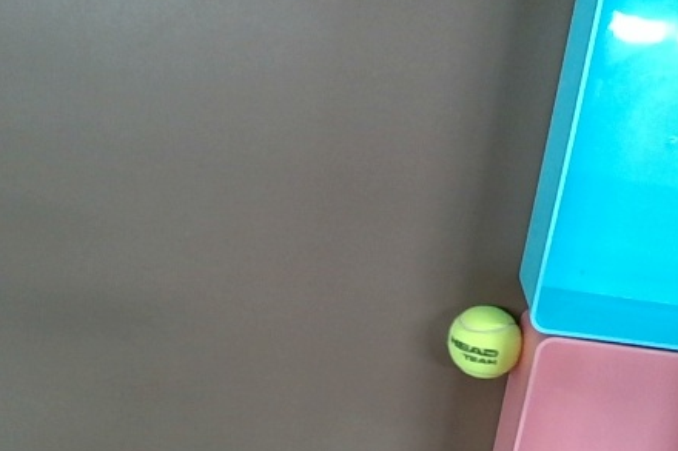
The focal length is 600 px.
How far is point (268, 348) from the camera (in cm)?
58.8
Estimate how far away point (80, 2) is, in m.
0.504
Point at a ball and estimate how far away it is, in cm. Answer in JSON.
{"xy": [486, 336], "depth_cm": 53.4}
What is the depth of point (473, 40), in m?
0.510
